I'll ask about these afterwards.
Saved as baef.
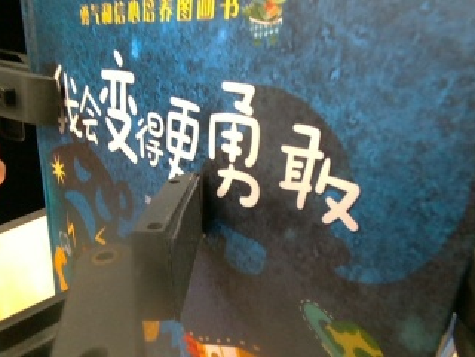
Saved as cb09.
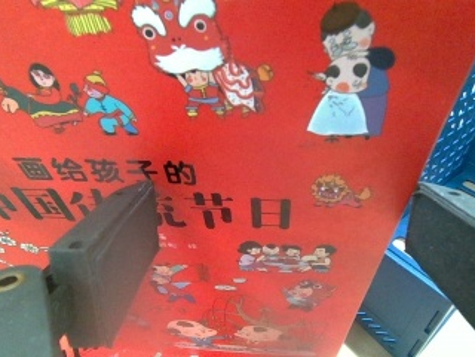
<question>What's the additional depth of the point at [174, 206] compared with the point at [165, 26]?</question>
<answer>2.6 cm</answer>
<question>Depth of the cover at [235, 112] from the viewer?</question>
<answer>8.3 cm</answer>
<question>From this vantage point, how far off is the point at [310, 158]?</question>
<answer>9.0 cm</answer>
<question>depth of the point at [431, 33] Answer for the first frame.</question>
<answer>5.9 cm</answer>
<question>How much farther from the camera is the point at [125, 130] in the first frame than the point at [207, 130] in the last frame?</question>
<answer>6.2 cm</answer>
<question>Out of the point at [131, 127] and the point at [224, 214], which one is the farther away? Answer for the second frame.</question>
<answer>the point at [224, 214]</answer>
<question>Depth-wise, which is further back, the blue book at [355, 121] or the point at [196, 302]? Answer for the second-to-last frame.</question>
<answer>the point at [196, 302]</answer>
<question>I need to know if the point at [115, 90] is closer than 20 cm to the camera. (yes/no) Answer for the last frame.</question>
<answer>yes</answer>
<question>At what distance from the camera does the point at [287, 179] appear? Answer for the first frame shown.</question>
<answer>8.8 cm</answer>
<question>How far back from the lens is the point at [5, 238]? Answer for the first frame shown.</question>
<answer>48.3 cm</answer>
